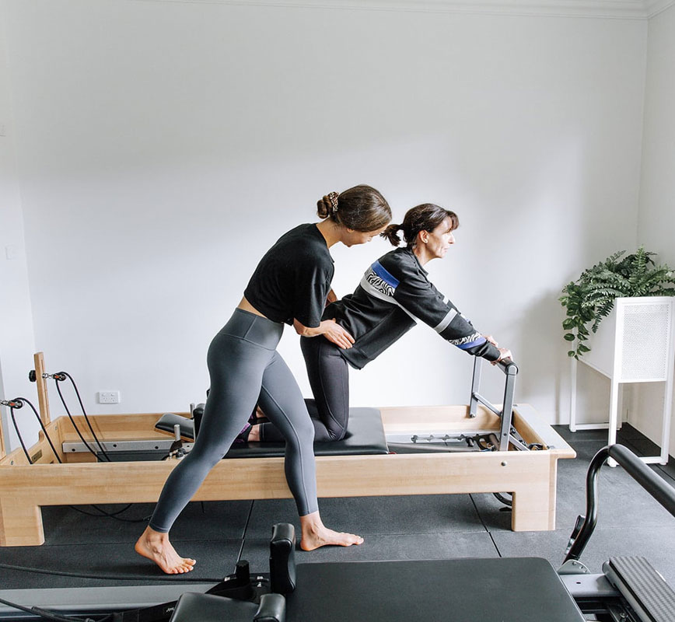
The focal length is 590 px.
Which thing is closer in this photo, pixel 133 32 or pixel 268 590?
pixel 268 590

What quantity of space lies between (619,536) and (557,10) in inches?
105

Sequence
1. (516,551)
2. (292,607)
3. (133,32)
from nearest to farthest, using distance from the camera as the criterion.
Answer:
(292,607), (516,551), (133,32)

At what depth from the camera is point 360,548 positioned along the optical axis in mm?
2232

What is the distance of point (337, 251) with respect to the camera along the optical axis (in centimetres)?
339

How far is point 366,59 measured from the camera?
10.6 ft

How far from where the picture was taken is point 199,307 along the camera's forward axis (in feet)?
11.2

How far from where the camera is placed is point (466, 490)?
2273mm

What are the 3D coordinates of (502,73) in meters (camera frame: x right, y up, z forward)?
(0.91, 1.31, 3.27)

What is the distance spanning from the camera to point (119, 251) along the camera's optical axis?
335cm

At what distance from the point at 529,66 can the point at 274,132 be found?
145 cm

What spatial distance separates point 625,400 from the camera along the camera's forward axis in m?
3.54

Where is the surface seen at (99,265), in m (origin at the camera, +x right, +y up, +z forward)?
(-1.35, 0.26, 3.36)

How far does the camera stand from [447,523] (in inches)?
95.3

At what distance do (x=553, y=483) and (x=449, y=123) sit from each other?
78.8 inches

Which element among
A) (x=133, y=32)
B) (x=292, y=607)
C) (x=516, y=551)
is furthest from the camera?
(x=133, y=32)

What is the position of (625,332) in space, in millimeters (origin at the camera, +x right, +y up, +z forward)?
(1405, -104, 2887)

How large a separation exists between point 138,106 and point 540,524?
2.85 m

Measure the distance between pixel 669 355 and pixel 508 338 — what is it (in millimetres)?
861

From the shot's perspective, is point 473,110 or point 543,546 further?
point 473,110

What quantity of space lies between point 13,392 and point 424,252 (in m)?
2.30

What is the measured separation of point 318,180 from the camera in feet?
10.9

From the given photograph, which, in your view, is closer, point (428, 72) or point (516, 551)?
point (516, 551)
